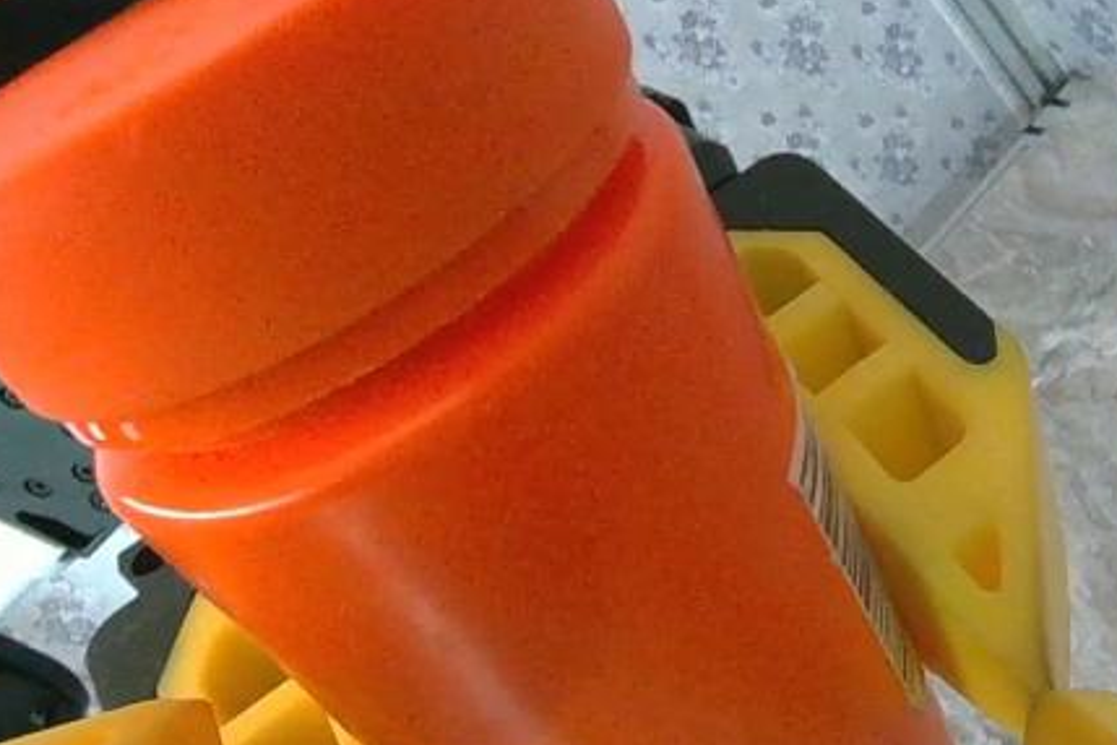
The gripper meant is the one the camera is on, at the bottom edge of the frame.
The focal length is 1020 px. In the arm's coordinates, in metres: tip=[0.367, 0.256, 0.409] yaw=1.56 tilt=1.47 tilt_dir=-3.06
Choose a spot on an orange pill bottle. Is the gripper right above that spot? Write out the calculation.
Orange pill bottle: at (535, 514)
Where the gripper would land: (626, 743)
Gap right in the image ≈ 0.020 m (as if seen from straight overhead; perspective puts the point's pixel left of the landing spot)
Gap up in the image ≈ -0.011 m (as if seen from straight overhead; perspective puts the point's pixel above the landing spot)
Image right, in the arm's axes = (cos(yaw), sin(yaw)) = (cos(1.56), sin(1.56)) = (0.011, 1.000)
Image up, in the arm's axes = (-sin(yaw), cos(yaw)) = (-1.000, 0.011)
Move = gap right × image right + gap up × image up = 0.020 × (0.011, 1.000) + (-0.011) × (-1.000, 0.011) = (0.011, 0.020) m
New position = tip + move = (0.367, 0.256) + (0.011, 0.020) = (0.378, 0.276) m
Length of the move = √(0.011² + 0.020²) = 0.023 m
Lined up (within 0.02 m)? 0.023 ≥ 0.02, so no
